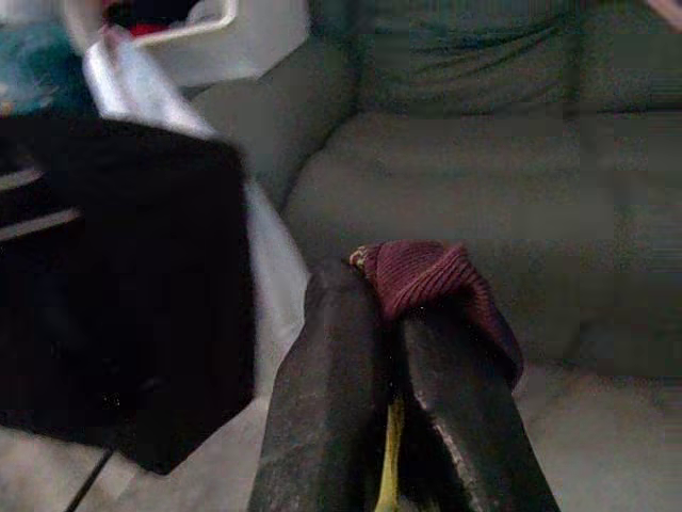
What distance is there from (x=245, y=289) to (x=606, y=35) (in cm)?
93.2

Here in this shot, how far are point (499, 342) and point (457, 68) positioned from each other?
969mm

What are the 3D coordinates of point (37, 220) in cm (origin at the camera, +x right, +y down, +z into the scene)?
(-23.3, -2.8, 32.6)

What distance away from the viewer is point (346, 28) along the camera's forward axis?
38.79 inches

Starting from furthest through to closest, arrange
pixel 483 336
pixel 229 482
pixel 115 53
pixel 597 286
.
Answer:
pixel 229 482, pixel 597 286, pixel 115 53, pixel 483 336

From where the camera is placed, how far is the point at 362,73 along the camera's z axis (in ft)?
3.244

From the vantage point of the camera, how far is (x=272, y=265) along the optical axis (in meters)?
0.467

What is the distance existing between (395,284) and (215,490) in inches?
35.04

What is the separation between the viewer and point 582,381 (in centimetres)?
89.6

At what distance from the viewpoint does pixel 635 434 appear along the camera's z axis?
0.821 metres

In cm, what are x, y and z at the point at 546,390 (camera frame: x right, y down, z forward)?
(41.6, 27.9, 89.5)

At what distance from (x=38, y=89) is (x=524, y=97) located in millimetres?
960

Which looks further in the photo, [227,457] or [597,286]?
[227,457]

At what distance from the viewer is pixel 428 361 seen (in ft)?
0.200

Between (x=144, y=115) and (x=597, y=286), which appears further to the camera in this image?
(x=597, y=286)

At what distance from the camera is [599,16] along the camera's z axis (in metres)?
0.905

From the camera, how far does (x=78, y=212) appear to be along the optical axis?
0.331 metres

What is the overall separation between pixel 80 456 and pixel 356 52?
3.438 feet

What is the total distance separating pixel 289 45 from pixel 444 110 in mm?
361

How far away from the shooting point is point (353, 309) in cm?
6.8

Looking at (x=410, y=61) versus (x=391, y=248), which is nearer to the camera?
(x=391, y=248)

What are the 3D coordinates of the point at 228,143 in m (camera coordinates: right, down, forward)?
(-0.100, -0.096, 0.369)

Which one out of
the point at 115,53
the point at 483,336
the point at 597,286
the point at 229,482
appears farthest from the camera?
the point at 229,482
